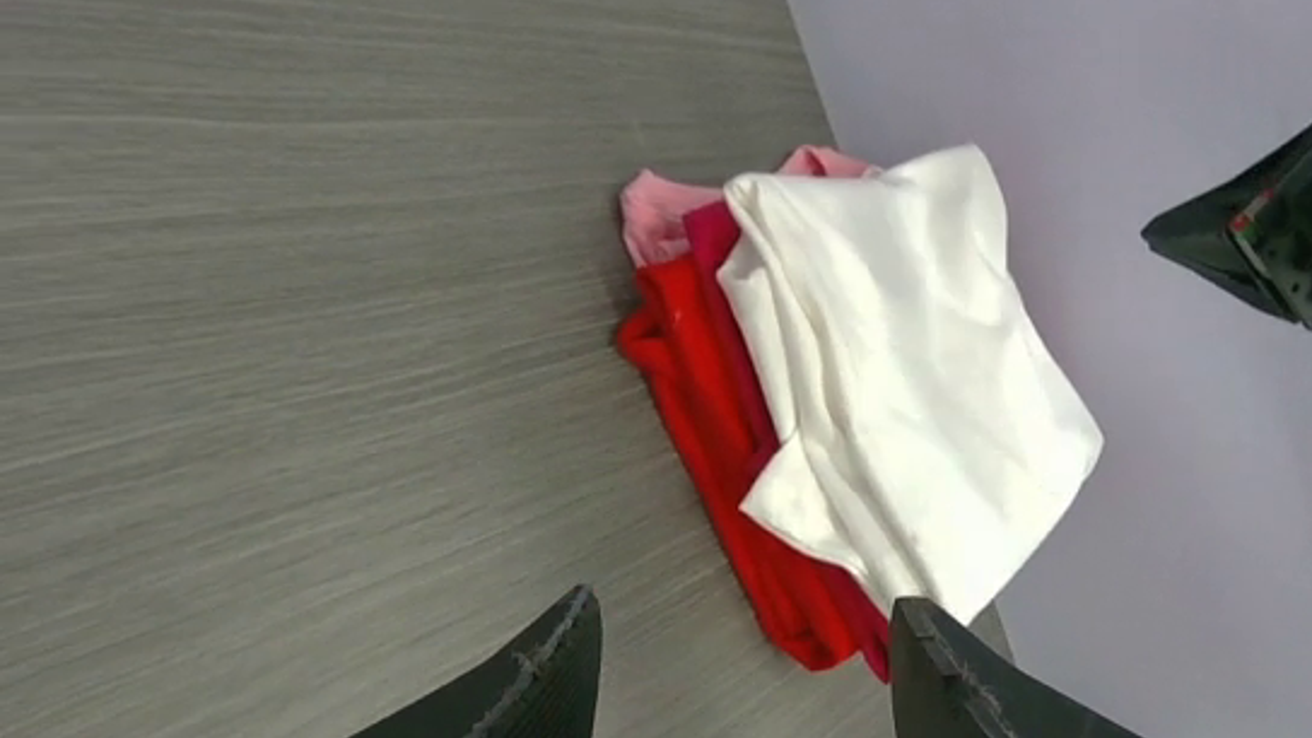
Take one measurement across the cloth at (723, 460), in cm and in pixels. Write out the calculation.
Real size ~ 19.8 cm
Endpoints: (640, 268), (813, 669)
Apparent size = sqrt((813 - 640)**2 + (669 - 268)**2) = 437 px
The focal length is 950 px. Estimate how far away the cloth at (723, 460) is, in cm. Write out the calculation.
Depth = focal length * real size / apparent size = 950 * 19.8 / 437 = 43.0 cm
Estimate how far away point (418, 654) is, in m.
0.328
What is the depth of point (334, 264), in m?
0.335
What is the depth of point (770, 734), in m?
0.446
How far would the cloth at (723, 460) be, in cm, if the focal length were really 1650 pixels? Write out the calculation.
Depth = focal length * real size / apparent size = 1650 * 19.8 / 437 = 74.8 cm
